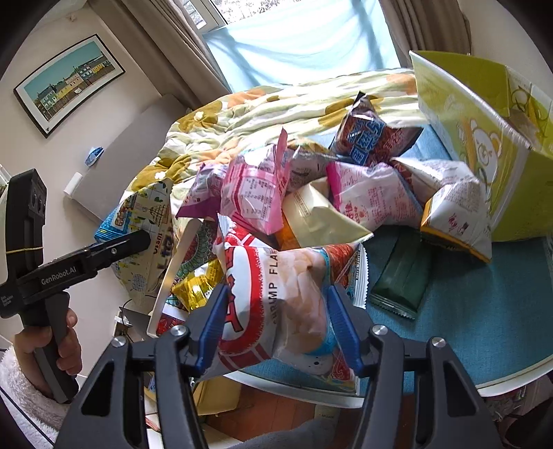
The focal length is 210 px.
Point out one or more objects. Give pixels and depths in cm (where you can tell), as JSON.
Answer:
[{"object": "tabletop", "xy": [484, 328]}, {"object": "shrimp-flavour bag", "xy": [287, 304], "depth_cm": 10.2}]

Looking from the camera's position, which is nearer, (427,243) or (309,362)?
(309,362)

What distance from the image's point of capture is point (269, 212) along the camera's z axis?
17.7cm

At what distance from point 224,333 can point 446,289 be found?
189mm

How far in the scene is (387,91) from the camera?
652 mm

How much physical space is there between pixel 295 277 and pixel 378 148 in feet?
0.620

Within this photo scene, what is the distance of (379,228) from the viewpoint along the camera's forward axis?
21.0cm

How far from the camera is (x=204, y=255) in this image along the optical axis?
12.09 inches

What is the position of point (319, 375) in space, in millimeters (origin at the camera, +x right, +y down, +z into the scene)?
(24, 83, 103)

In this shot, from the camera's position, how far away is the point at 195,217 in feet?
0.988

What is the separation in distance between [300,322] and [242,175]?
0.144 m

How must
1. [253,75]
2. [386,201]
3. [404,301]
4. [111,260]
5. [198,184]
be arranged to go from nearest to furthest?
[111,260], [404,301], [386,201], [198,184], [253,75]

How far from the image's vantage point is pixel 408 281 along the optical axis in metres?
0.164

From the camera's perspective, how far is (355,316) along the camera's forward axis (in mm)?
82

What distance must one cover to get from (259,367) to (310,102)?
0.983 metres

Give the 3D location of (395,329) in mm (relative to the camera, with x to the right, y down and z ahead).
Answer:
(102, 82, 150)

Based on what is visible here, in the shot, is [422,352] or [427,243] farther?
[427,243]

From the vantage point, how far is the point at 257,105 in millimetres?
984
